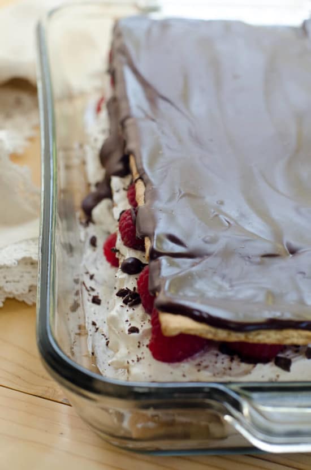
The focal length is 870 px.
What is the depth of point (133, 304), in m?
0.38
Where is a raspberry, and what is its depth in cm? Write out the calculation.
Location: (255, 350)
Opposite edges: (226, 345), (277, 353)
Span in the image = sqrt((277 - 226)^2 + (353 - 345)^2) = 52 px
Actual span ≈ 2.1 cm
Distance from the camera = focal length * actual span / span in the image = 870 * 2.1 / 52 = 35.1 cm
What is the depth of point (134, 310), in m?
0.38
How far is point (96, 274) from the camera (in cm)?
42.8
